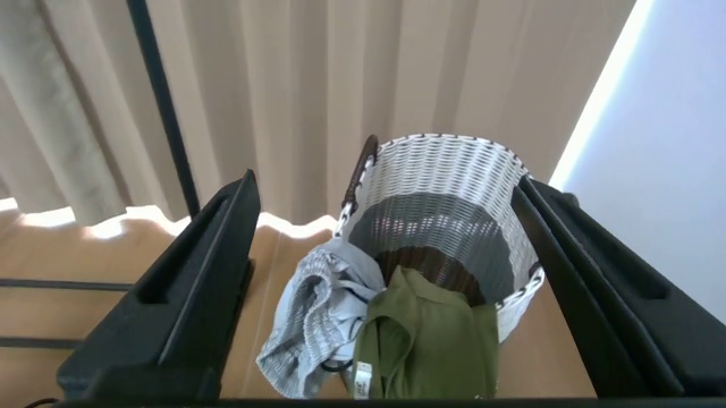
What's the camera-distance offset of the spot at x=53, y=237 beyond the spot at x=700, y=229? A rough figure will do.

425mm

